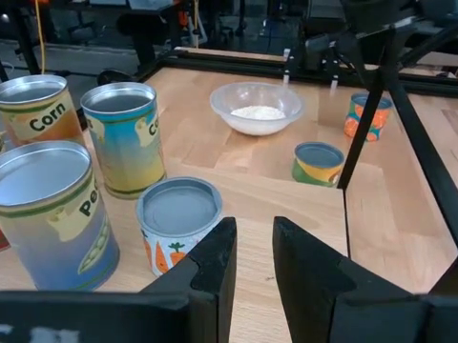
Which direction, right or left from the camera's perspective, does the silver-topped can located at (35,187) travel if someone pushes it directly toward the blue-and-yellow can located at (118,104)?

right

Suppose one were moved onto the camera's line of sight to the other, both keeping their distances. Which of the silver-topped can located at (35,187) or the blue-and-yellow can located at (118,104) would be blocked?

the blue-and-yellow can

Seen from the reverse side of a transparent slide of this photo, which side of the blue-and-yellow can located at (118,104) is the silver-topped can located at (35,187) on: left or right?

right

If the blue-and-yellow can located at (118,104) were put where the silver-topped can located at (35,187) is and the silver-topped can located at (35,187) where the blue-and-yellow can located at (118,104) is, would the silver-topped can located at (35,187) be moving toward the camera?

no

